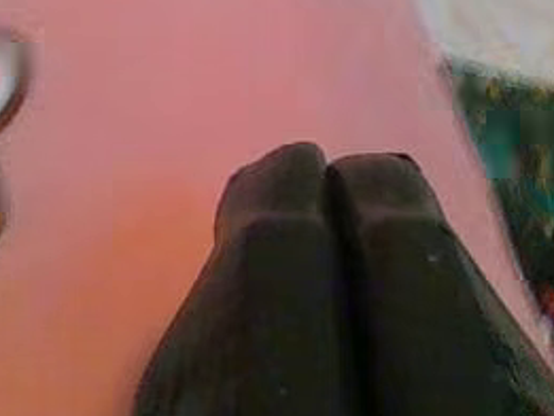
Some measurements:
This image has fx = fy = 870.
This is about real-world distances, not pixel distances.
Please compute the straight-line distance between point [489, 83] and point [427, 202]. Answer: 28.0 centimetres
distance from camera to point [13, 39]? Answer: 13.9 centimetres
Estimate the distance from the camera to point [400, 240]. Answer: 7.5 centimetres
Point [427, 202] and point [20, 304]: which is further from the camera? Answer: Point [20, 304]
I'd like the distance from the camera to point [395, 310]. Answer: 6.8 centimetres
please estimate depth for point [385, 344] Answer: 6.7 centimetres
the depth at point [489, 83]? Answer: 35.1 centimetres
